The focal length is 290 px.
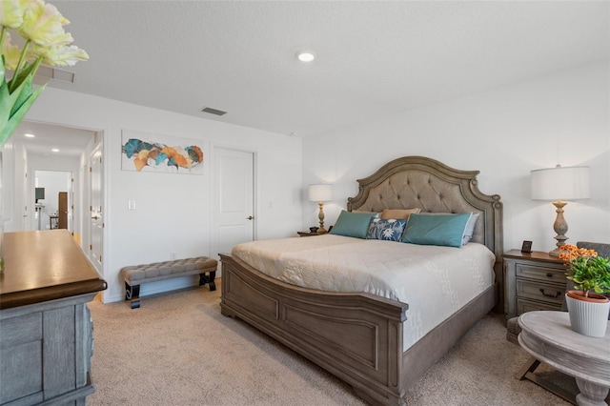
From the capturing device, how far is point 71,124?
324 centimetres

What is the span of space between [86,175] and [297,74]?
5.26m

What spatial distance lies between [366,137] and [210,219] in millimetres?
2635

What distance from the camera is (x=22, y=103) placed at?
0.54 metres

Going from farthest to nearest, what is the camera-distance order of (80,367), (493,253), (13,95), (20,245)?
(493,253)
(20,245)
(80,367)
(13,95)

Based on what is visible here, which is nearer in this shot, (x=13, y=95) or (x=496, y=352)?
(x=13, y=95)

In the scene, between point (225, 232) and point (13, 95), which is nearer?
point (13, 95)

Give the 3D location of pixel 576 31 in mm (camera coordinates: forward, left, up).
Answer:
(2143, -1997, 1260)

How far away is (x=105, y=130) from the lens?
3445mm

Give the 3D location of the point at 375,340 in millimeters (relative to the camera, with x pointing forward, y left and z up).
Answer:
(1649, -397, -781)

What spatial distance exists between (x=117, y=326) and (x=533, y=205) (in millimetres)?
4225

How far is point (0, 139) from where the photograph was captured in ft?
1.67

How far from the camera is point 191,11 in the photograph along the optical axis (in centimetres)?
191

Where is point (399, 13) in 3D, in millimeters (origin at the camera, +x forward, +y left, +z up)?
(1929, -629, 1254)

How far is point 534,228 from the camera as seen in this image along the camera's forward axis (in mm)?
2900

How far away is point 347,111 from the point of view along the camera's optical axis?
3938 mm

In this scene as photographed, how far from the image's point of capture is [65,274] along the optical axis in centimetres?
74

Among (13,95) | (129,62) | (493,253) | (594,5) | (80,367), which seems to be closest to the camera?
(13,95)

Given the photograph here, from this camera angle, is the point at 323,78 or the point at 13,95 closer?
the point at 13,95

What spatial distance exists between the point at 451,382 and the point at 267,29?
8.83ft

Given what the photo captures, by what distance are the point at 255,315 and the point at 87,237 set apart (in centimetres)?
469

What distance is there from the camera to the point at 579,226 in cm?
265

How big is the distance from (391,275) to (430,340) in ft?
1.76
